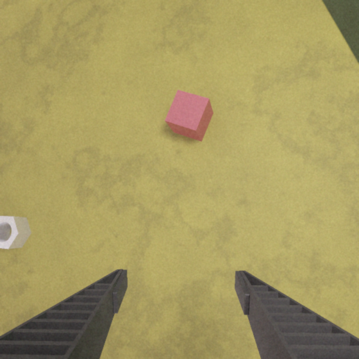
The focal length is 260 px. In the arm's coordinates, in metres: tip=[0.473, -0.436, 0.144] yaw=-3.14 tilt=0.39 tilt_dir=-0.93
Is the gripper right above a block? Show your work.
Block: pixel (190, 115)
Spot straight below the gripper: (211, 253)
Error right in the picture ≈ -0.015 m
Error up in the picture ≈ 0.142 m
Picture right, in the arm's axes = (cos(yaw), sin(yaw)) = (cos(-3.14), sin(-3.14)) = (-1.000, -0.002)
Picture up, in the arm's axes = (-sin(yaw), cos(yaw)) = (0.002, -1.000)
Move = error right · picture right + error up · picture up = -0.015 · (-1.000, -0.002) + 0.142 · (0.002, -1.000) = (0.015, -0.142) m
New position = tip + move = (0.473, -0.436) + (0.015, -0.142) = (0.488, -0.578) m
Distance to move = √(0.015² + (-0.142)²) = 0.143 m
Lined up (within 0.02 m)? 0.143 ≥ 0.02, so no
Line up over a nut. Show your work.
Nut: pixel (17, 231)
Spot straight below the gripper: (211, 253)
Error right in the picture ≈ -0.232 m
Error up in the picture ≈ 0.020 m
Picture right, in the arm's axes = (cos(yaw), sin(yaw)) = (cos(-3.14), sin(-3.14)) = (-1.000, -0.002)
Picture up, in the arm's axes = (-sin(yaw), cos(yaw)) = (0.002, -1.000)
Move = error right · picture right + error up · picture up = -0.232 · (-1.000, -0.002) + 0.020 · (0.002, -1.000) = (0.232, -0.020) m
New position = tip + move = (0.473, -0.436) + (0.232, -0.020) = (0.705, -0.456) m
Distance to move = √(0.232² + (-0.020)²) = 0.233 m
Lined up before moving (within 0.02 m)? 0.233 ≥ 0.02, so no
